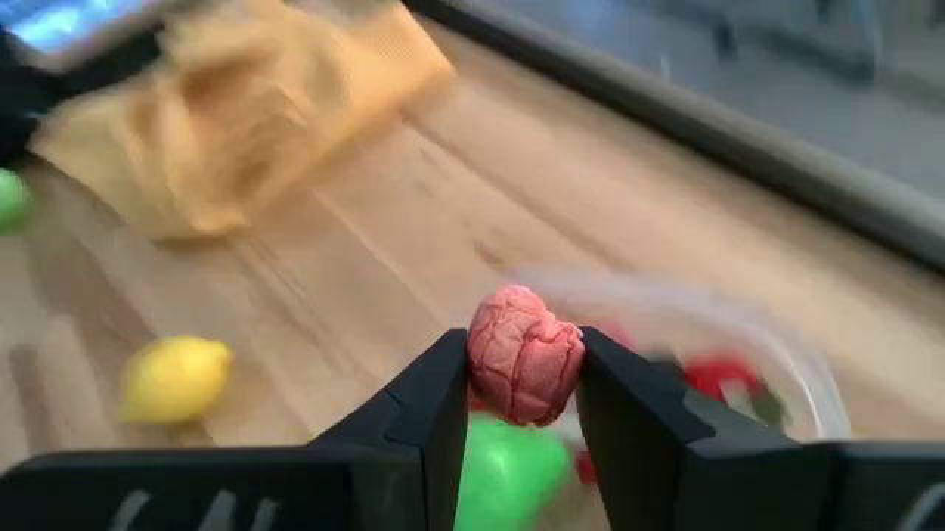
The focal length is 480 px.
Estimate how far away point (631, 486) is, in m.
0.075
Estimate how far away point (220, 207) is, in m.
0.328
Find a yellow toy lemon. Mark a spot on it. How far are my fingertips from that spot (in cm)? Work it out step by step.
Where the fingertips would meet: pixel (529, 352), depth: about 10.9 cm
Yellow toy lemon: pixel (179, 369), depth: about 25.0 cm
Forward = object depth - fingertip depth = 25.0 - 10.9 = 14.1 cm
Right of the fingertips: about -16.9 cm
Down from the fingertips: about 3.4 cm
Straight-line distance = sqrt(forward^2 + right^2 + down^2) = sqrt(14.1^2 + (-16.9)^2 + 3.4^2) = 22.3 cm
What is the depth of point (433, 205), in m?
0.327
